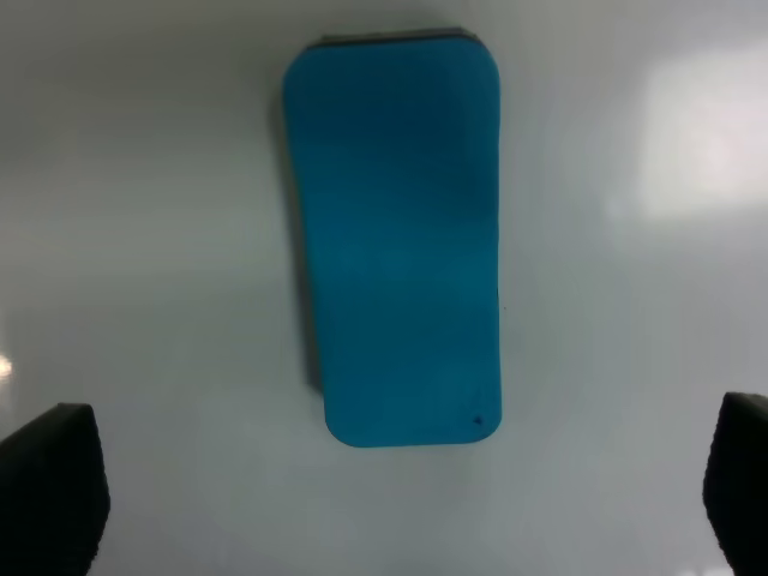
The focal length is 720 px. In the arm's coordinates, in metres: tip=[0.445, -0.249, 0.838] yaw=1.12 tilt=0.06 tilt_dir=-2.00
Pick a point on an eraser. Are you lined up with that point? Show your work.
Eraser: at (395, 241)
Going straight down, the gripper lands at: (415, 294)
Offset right in the image ≈ -0.005 m
Offset up in the image ≈ 0.014 m
Image right, in the arm's axes = (cos(yaw), sin(yaw)) = (cos(1.12), sin(1.12)) = (0.436, 0.900)
Image up, in the arm's axes = (-sin(yaw), cos(yaw)) = (-0.900, 0.436)
Move = offset right × image right + offset up × image up = -0.005 × (0.436, 0.900) + 0.014 × (-0.900, 0.436) = (-0.015, 0.002) m
Goal = tip + move = (0.445, -0.249) + (-0.015, 0.002) = (0.430, -0.247) m
Length of the move = √((-0.015)² + 0.002²) = 0.015 m
Lined up (within 0.02 m)? 0.015 < 0.02, so yes
